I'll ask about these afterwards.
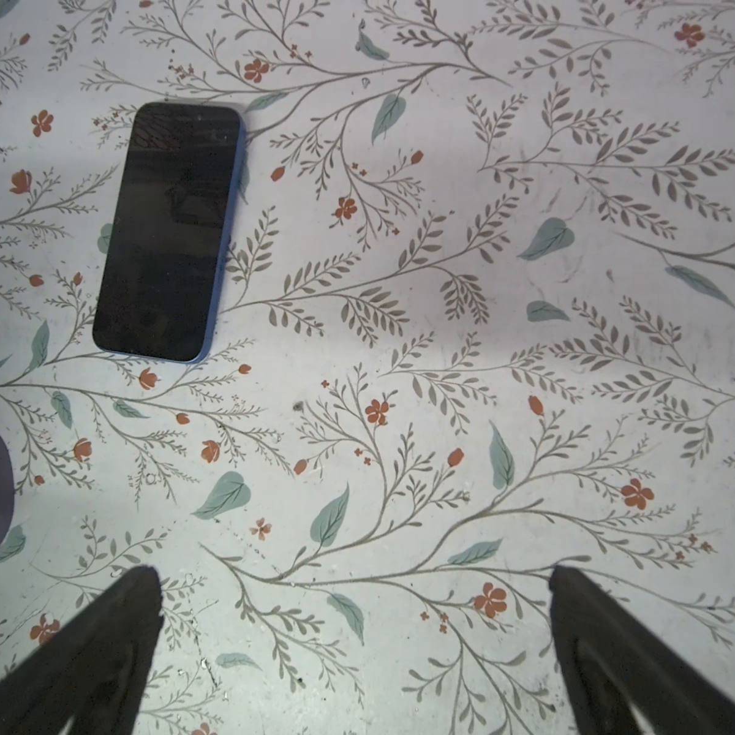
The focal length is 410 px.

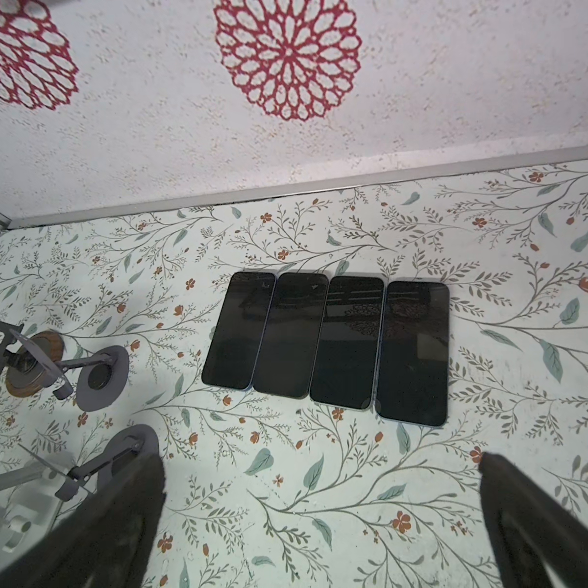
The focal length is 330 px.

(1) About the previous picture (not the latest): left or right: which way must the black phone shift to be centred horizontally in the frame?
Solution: right
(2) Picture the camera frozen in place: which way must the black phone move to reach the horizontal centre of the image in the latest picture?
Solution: left
